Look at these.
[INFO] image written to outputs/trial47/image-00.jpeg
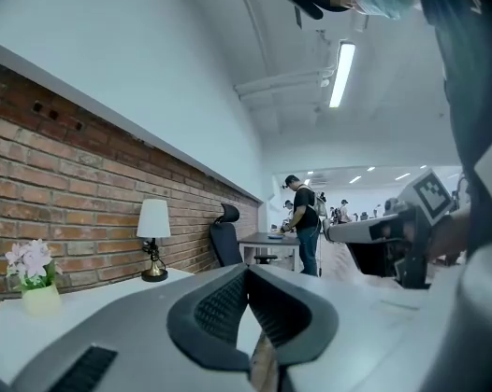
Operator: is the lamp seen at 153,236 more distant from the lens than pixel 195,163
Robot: No.
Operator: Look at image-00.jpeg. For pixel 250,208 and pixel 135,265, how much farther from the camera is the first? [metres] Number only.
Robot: 2.06
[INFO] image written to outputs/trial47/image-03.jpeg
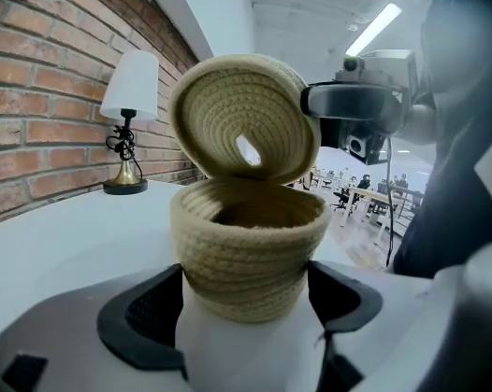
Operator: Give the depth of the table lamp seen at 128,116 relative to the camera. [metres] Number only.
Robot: 0.28
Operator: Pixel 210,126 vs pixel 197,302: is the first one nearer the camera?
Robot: No.
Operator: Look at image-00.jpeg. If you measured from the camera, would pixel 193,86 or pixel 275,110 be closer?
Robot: pixel 193,86
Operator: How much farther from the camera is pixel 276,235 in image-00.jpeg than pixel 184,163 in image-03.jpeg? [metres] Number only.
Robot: 1.51
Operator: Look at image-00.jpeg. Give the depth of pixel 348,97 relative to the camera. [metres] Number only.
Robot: 2.09
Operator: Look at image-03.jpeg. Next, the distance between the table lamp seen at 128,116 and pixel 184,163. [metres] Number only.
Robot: 0.58
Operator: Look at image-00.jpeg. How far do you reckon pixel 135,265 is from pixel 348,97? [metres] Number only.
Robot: 3.76
